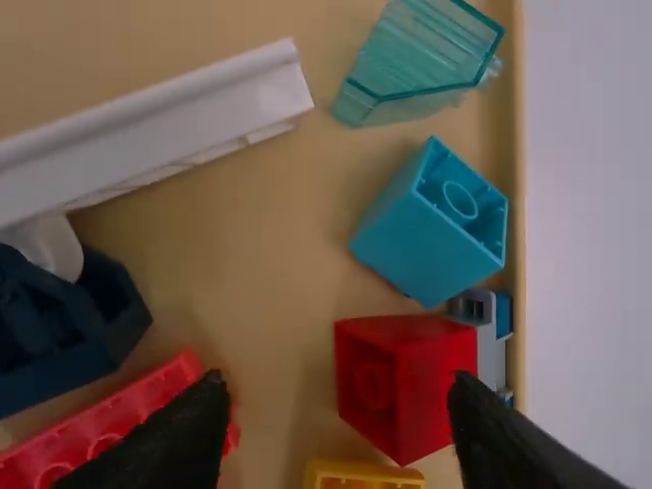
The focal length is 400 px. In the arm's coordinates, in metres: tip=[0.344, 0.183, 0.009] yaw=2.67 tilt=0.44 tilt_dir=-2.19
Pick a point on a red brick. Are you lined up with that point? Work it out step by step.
Red brick: at (113, 429)
Where the gripper would land: (329, 352)
Offset right in the picture ≈ -0.063 m
Offset up in the picture ≈ -0.017 m
Picture right, in the arm's axes = (cos(yaw), sin(yaw)) = (cos(2.67), sin(2.67)) = (-0.891, 0.454)
Picture up, in the arm's axes = (-sin(yaw), cos(yaw)) = (-0.454, -0.891)
Move = offset right × picture right + offset up × picture up = -0.063 × (-0.891, 0.454) + (-0.017) × (-0.454, -0.891) = (0.064, -0.013) m
Goal = tip + move = (0.344, 0.183) + (0.064, -0.013) = (0.408, 0.170) m
Length of the move = √(0.064² + (-0.013)²) = 0.065 m
Lined up (within 0.02 m)? 0.065 ≥ 0.02, so no
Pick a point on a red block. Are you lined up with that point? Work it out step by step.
Red block: at (413, 372)
Where the gripper would land: (329, 352)
Offset right in the picture ≈ 0.021 m
Offset up in the picture ≈ 0.002 m
Picture right, in the arm's axes = (cos(yaw), sin(yaw)) = (cos(2.67), sin(2.67)) = (-0.891, 0.454)
Picture up, in the arm's axes = (-sin(yaw), cos(yaw)) = (-0.454, -0.891)
Move = offset right × picture right + offset up × picture up = 0.021 × (-0.891, 0.454) + 0.002 × (-0.454, -0.891) = (-0.020, 0.008) m
Goal = tip + move = (0.344, 0.183) + (-0.020, 0.008) = (0.324, 0.191) m
Length of the move = √((-0.020)² + 0.008²) = 0.022 m
Lined up (within 0.02 m)? 0.022 ≥ 0.02, so no
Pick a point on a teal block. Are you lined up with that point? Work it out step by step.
Teal block: at (433, 229)
Where the gripper would land: (329, 352)
Offset right in the picture ≈ 0.026 m
Offset up in the picture ≈ 0.039 m
Picture right, in the arm's axes = (cos(yaw), sin(yaw)) = (cos(2.67), sin(2.67)) = (-0.891, 0.454)
Picture up, in the arm's axes = (-sin(yaw), cos(yaw)) = (-0.454, -0.891)
Move = offset right × picture right + offset up × picture up = 0.026 × (-0.891, 0.454) + 0.039 × (-0.454, -0.891) = (-0.041, -0.023) m
Goal = tip + move = (0.344, 0.183) + (-0.041, -0.023) = (0.303, 0.160) m
Length of the move = √((-0.041)² + (-0.023)²) = 0.047 m
Lined up (within 0.02 m)? 0.047 ≥ 0.02, so no
